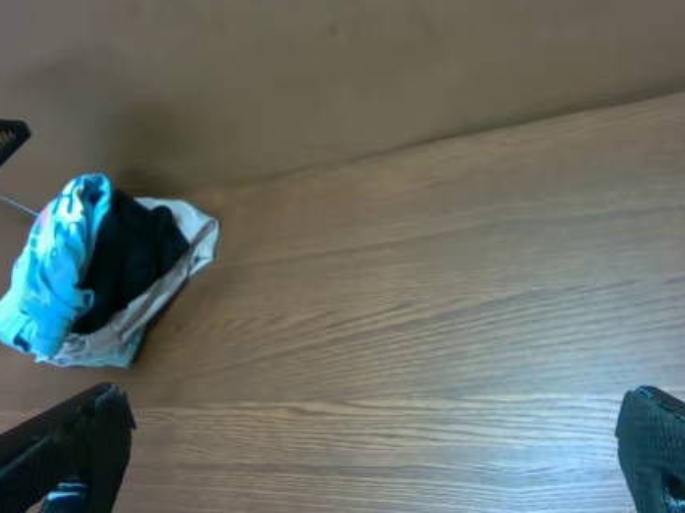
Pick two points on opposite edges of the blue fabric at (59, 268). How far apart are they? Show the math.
Real span ≈ 26.1 cm
Edge pixels: (22, 350), (103, 176)
Span in the image = √((103 − 22)² + (350 − 176)²) = 192 px
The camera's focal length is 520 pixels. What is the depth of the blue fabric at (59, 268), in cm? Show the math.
Depth = focal length × real span ÷ span in the image = 520 × 26.1 ÷ 192 = 70.7 cm
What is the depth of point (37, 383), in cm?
85.0
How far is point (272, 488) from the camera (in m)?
0.614
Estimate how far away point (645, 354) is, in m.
0.536
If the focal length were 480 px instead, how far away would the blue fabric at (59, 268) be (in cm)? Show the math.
Depth = focal length × real span ÷ span in the image = 480 × 26.1 ÷ 192 = 65.2 cm
